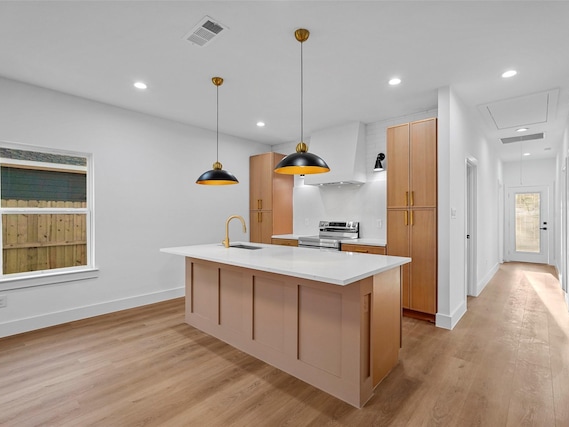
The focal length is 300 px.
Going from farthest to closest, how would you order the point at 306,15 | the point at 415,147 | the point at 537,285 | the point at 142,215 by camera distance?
the point at 537,285 > the point at 142,215 > the point at 415,147 > the point at 306,15

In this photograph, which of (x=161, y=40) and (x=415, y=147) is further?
(x=415, y=147)

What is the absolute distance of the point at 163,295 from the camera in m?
4.57

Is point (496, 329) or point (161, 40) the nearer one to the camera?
point (161, 40)

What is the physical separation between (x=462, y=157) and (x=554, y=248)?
5562 millimetres

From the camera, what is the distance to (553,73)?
2.93 meters

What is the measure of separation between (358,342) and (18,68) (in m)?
4.09

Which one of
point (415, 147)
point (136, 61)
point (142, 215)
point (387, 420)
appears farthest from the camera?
point (142, 215)

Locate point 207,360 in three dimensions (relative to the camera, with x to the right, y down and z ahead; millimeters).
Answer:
(-691, 1326, 2706)

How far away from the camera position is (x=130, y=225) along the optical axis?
13.9ft

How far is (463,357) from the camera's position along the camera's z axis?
265 cm

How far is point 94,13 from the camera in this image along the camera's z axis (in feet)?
7.35

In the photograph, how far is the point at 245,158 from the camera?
5899 mm

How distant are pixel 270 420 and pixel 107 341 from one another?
2.14 metres

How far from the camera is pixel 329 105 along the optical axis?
13.1ft

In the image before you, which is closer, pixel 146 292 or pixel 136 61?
pixel 136 61

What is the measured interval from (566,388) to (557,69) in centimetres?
290

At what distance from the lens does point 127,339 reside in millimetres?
3184

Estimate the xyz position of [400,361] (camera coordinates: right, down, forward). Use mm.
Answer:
(1035, 1318, 2601)

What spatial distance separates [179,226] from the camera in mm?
4817

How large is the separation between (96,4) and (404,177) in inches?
136

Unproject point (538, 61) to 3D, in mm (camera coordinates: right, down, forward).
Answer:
(2404, -1438, 2711)

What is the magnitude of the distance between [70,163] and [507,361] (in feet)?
17.2
